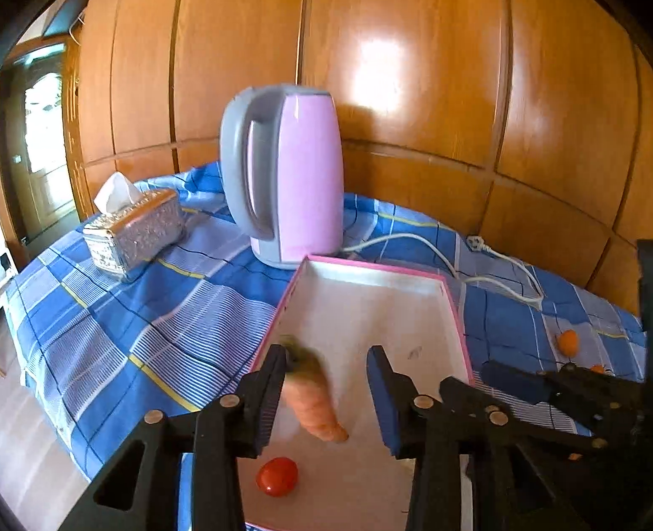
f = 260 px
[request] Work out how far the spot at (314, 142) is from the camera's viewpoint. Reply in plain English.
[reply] Estimated at 27.6 cm.
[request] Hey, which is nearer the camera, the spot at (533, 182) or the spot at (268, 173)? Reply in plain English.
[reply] The spot at (268, 173) sits closer.
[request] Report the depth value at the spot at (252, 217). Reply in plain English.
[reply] Close to 26.9 cm.
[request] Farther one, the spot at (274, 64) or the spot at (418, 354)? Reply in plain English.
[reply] The spot at (274, 64) is further away.
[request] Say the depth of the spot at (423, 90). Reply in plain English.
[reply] I'd say 35.7 cm.
